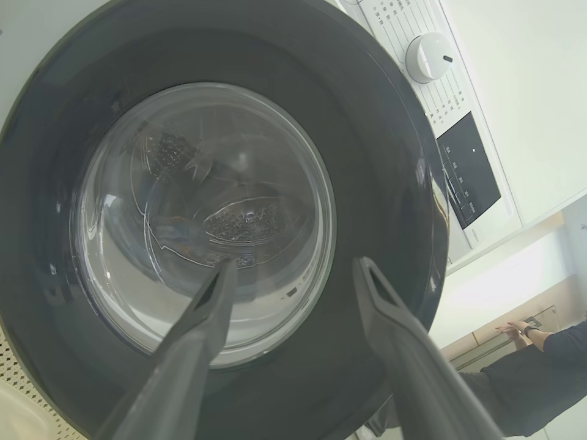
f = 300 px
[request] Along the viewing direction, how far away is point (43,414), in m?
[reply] 0.364 m.
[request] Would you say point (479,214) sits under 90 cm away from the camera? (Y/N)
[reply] Y.
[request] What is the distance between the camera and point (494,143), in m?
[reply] 0.443 m.
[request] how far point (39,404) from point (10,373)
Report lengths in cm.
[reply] 5.8 cm.
